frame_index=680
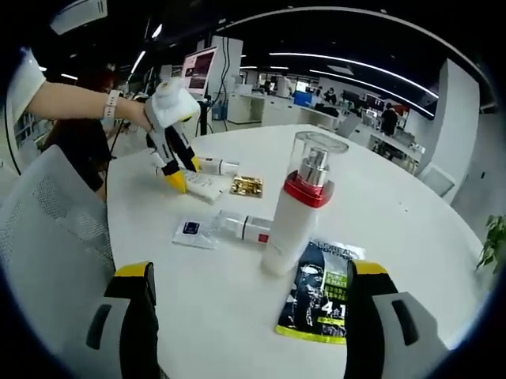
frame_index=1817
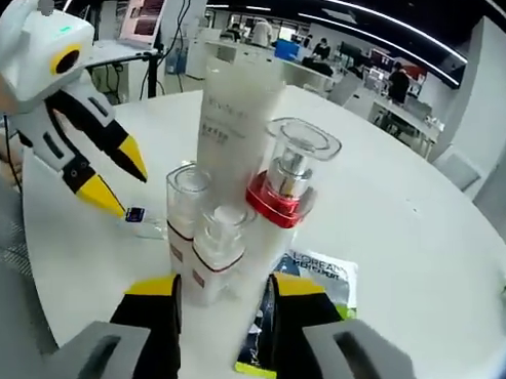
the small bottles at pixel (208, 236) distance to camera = 4.7 in
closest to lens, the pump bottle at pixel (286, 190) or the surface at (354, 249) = the pump bottle at pixel (286, 190)
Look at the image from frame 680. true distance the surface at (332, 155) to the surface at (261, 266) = 6.3 in
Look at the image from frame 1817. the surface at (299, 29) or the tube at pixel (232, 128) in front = the tube at pixel (232, 128)
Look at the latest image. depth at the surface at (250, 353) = 6.0 in
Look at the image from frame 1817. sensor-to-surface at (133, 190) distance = 10.4 in
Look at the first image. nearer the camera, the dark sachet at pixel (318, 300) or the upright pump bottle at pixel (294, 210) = the upright pump bottle
